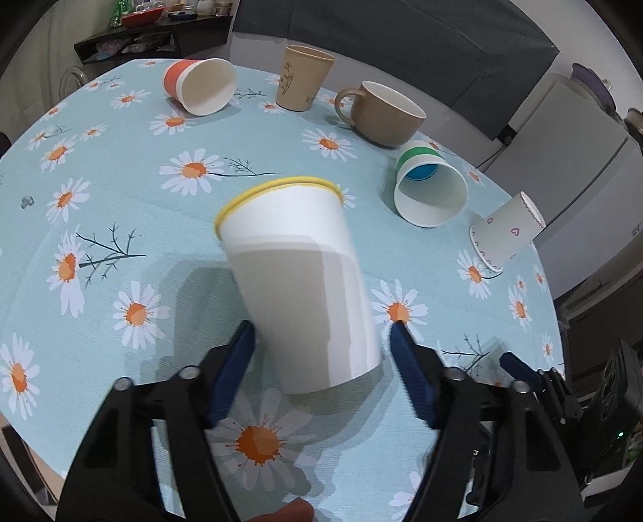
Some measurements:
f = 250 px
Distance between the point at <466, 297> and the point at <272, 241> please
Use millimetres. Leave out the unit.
207

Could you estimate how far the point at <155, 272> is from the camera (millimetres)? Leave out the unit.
131

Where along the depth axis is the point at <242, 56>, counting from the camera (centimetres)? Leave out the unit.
68.7

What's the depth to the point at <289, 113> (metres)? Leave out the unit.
0.280

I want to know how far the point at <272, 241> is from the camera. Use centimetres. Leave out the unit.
9.7

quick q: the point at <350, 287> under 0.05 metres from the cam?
No.

